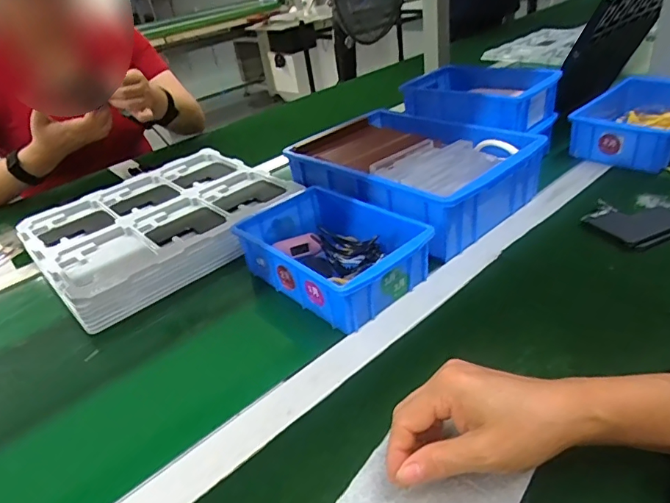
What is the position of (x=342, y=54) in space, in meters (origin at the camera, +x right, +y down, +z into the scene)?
(0.025, -0.638, 1.556)

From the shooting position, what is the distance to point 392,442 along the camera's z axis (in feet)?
1.007

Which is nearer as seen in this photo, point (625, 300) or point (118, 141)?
point (625, 300)

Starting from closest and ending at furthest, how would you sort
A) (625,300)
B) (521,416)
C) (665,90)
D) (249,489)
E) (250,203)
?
(521,416)
(249,489)
(625,300)
(250,203)
(665,90)

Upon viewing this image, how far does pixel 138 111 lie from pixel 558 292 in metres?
0.678

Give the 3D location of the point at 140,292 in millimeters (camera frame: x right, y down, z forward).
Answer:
(-212, 44, 523)

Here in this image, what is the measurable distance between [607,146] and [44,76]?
3.143ft

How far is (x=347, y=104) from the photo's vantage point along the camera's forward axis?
1681mm

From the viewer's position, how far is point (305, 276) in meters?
0.464

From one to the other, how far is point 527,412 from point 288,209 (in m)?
0.383

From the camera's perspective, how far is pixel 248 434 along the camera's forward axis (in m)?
0.378

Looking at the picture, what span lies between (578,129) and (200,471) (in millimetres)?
668

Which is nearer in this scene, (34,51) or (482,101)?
(482,101)

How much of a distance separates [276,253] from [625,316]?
0.335m

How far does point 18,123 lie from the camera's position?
858mm

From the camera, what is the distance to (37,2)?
2.735 ft

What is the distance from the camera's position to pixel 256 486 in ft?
1.099

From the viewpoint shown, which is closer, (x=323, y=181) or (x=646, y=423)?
(x=646, y=423)

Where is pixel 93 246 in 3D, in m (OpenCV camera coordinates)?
(-0.306, -0.006, 0.609)

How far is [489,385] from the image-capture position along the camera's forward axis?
11.47 inches

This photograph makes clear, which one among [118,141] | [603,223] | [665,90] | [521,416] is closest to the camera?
[521,416]

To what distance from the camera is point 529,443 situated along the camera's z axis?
0.278 metres

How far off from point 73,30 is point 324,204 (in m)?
0.621
